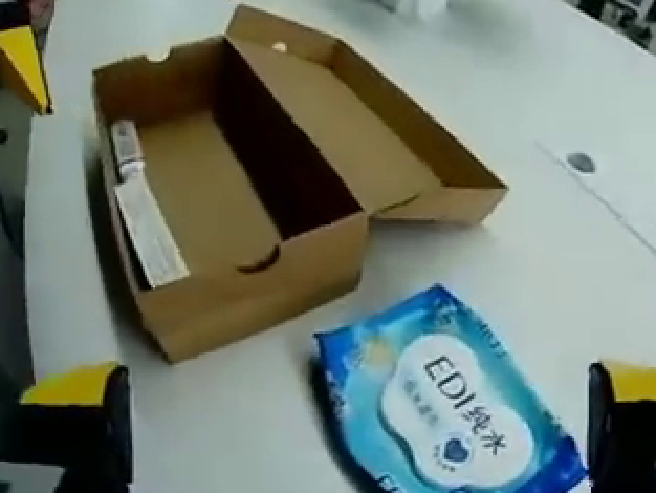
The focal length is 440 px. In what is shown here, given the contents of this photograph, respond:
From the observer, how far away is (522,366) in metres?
0.310

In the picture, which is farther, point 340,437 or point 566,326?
point 566,326

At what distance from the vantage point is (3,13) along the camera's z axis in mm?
155

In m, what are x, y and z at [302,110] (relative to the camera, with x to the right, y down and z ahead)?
(-0.022, -0.117, 0.368)

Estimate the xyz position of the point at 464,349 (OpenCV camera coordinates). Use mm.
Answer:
(89, 70, 280)

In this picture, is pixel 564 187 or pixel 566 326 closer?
pixel 566 326

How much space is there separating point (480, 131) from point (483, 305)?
0.811 ft

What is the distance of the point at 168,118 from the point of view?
0.472 meters

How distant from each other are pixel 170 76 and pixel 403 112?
0.257m

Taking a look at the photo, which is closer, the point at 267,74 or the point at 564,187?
the point at 267,74

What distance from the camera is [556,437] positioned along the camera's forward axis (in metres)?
0.236

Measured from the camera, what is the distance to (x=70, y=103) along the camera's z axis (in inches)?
19.60

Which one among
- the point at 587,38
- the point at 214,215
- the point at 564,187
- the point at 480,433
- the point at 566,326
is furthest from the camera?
the point at 587,38

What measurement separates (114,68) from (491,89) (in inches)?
19.26

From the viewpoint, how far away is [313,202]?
34.9 centimetres

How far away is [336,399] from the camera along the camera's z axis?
0.861 ft

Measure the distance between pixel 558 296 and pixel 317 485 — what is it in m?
0.252

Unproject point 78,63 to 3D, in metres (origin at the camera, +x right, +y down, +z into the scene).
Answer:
(-0.396, -0.266, 0.567)

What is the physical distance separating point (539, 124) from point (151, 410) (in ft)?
1.766

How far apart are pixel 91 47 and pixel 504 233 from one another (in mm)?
675

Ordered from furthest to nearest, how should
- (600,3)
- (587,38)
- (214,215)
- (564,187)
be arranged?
(600,3)
(587,38)
(564,187)
(214,215)

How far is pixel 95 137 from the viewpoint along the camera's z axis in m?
0.456

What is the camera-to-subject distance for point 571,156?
1.564ft
